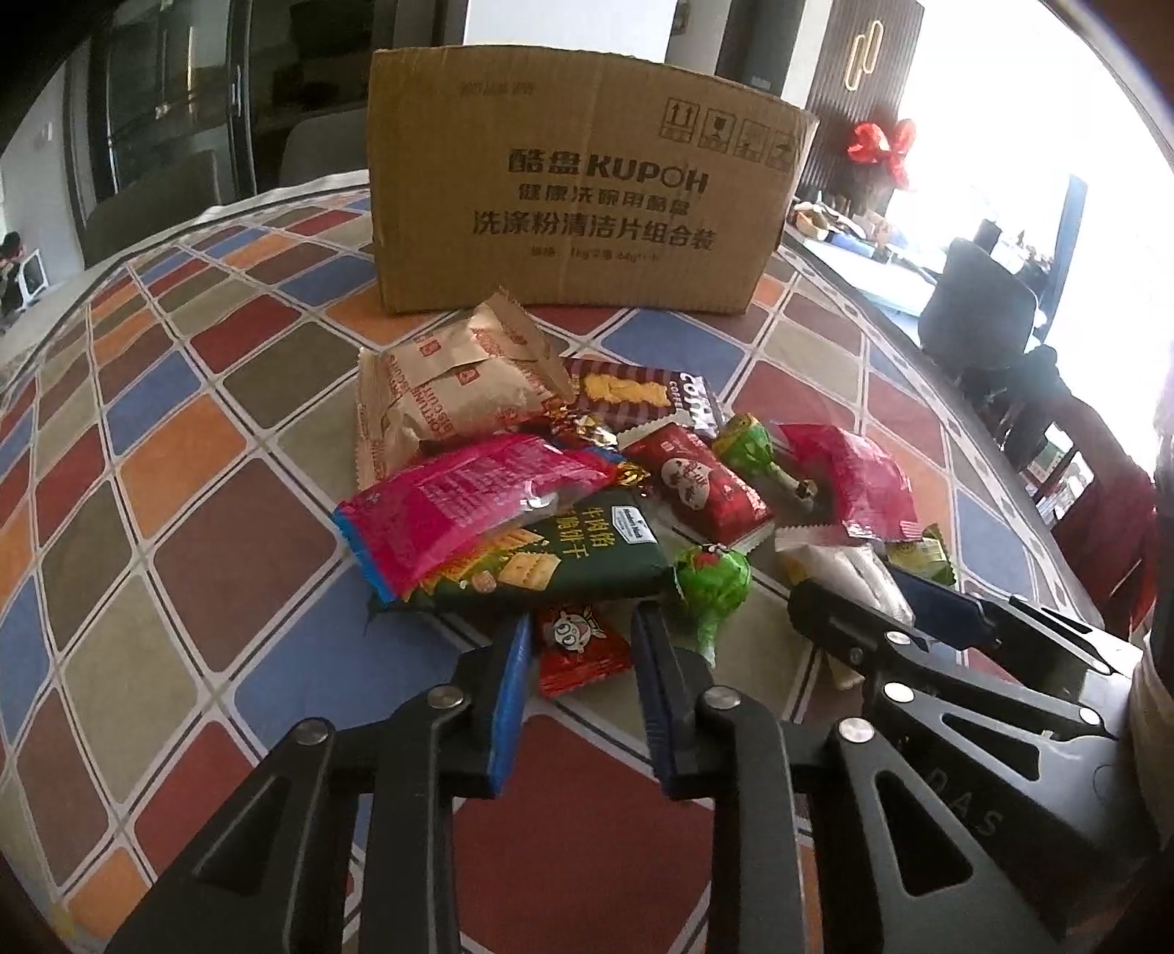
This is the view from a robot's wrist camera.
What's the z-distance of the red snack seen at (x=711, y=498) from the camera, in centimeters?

The red snack seen at (x=711, y=498) sits about 14.9 cm away.

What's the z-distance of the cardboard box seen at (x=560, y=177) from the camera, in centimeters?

The cardboard box seen at (x=560, y=177) sits about 17.7 cm away.

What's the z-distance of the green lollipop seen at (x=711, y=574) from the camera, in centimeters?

The green lollipop seen at (x=711, y=574) sits about 12.5 cm away.

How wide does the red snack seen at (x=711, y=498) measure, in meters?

About 0.024 m.

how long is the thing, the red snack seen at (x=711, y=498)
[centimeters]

around 5.1 cm

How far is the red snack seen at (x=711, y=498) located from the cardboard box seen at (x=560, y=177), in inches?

Roughly 6.6 in in a straight line.

